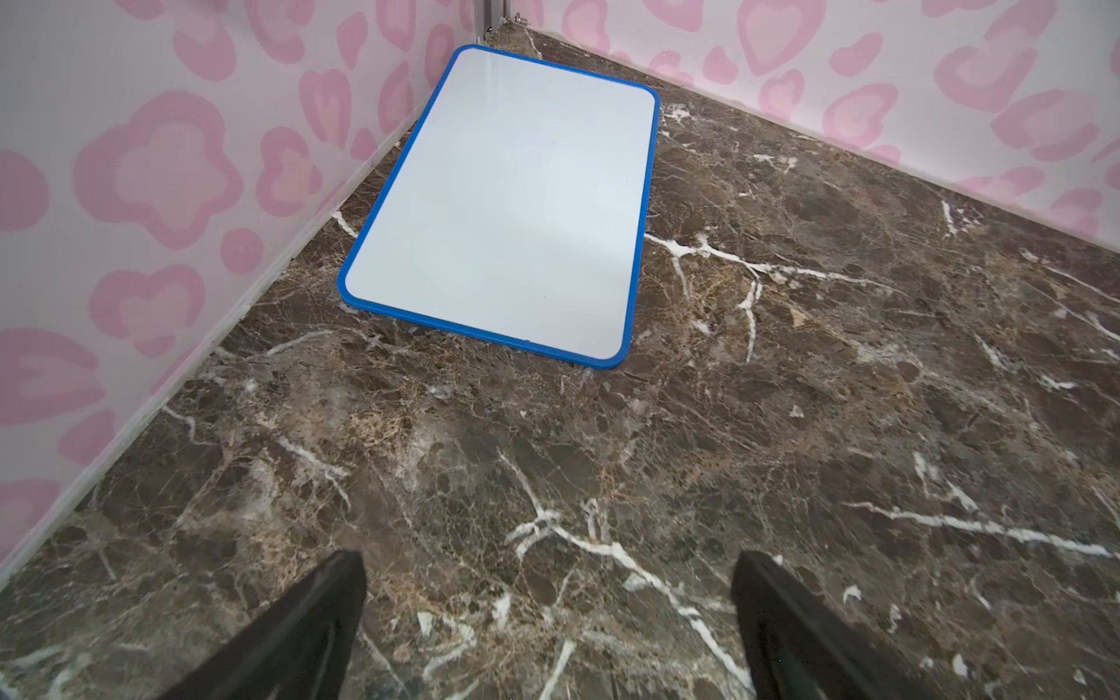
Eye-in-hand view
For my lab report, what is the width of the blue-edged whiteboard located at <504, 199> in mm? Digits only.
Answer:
213
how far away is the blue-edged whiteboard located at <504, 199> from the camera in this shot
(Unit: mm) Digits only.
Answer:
322
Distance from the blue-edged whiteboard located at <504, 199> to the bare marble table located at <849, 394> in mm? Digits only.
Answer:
292
